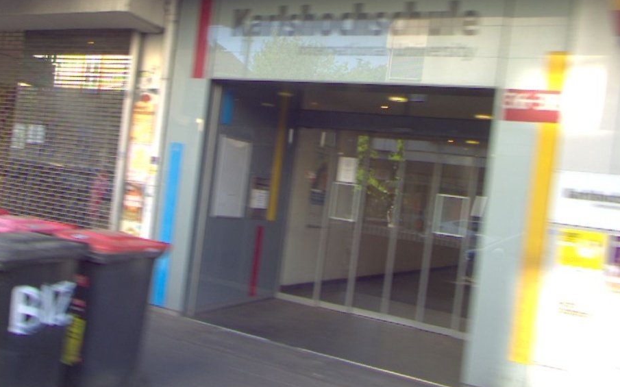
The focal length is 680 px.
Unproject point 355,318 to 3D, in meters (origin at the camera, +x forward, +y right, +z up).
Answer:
(8.31, 0.54, -1.46)

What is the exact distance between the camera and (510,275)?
222 inches

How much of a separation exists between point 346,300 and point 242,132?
10.6ft

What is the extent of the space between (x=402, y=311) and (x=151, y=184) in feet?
13.4

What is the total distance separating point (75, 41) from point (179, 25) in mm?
2028

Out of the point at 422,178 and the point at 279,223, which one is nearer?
the point at 279,223

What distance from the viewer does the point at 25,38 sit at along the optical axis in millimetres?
8215

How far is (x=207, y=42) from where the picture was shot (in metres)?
6.99

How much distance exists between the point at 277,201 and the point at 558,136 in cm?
389

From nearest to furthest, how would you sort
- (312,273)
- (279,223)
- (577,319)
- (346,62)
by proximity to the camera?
(577,319), (346,62), (279,223), (312,273)

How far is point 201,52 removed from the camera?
22.9 feet

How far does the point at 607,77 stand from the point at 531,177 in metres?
0.89

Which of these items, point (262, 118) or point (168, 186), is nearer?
point (168, 186)

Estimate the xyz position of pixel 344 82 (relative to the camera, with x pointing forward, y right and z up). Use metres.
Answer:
(6.28, 0.29, 0.98)

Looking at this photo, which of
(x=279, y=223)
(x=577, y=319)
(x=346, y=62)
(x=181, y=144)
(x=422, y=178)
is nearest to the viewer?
(x=577, y=319)

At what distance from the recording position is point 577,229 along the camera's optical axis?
17.9 feet

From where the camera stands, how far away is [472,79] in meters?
5.83

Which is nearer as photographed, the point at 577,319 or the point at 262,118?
the point at 577,319

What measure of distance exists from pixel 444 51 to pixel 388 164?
6.99 meters

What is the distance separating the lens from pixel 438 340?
24.9ft

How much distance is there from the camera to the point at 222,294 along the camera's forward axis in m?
7.60

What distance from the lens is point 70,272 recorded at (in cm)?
368

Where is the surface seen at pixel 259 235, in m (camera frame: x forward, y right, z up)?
(8.26, -0.63, -0.49)
